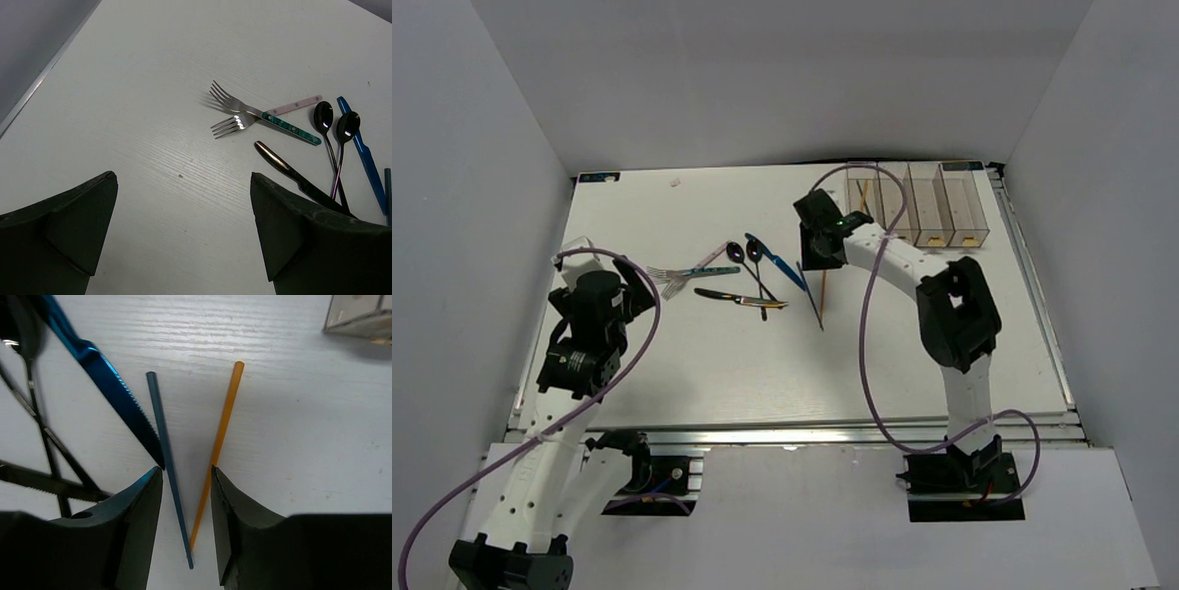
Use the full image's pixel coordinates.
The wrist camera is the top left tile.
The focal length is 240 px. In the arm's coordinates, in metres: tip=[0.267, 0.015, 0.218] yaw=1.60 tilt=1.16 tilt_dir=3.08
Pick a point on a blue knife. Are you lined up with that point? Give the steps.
Blue knife: pixel (364, 147)
Where the gripper would land if lowered vertically: (160, 199)
Error right in the image ≈ 0.351 m
Error up in the image ≈ 0.093 m
Image right, in the arm's axes = (cos(yaw), sin(yaw)) = (cos(1.60), sin(1.60)) = (-0.029, 1.000)
Image up, in the arm's axes = (-sin(yaw), cos(yaw)) = (-1.000, -0.029)
Move = error right × image right + error up × image up = 0.351 × (-0.029, 1.000) + 0.093 × (-1.000, -0.029) = (-0.103, 0.348) m
New position = tip + move = (0.267, 0.015) + (-0.103, 0.348) = (0.164, 0.363) m
Distance to move = √((-0.103)² + 0.348²) = 0.363 m
Lined up (within 0.02 m)? 0.363 ≥ 0.02, so no
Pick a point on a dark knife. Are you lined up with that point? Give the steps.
Dark knife: pixel (288, 169)
Where the gripper would land if lowered vertically: (160, 199)
Error right in the image ≈ 0.200 m
Error up in the image ≈ 0.049 m
Image right, in the arm's axes = (cos(yaw), sin(yaw)) = (cos(1.60), sin(1.60)) = (-0.029, 1.000)
Image up, in the arm's axes = (-sin(yaw), cos(yaw)) = (-1.000, -0.029)
Move = error right × image right + error up × image up = 0.200 × (-0.029, 1.000) + 0.049 × (-1.000, -0.029) = (-0.055, 0.199) m
New position = tip + move = (0.267, 0.015) + (-0.055, 0.199) = (0.212, 0.214) m
Distance to move = √((-0.055)² + 0.199²) = 0.206 m
Lined up (within 0.02 m)? 0.206 ≥ 0.02, so no
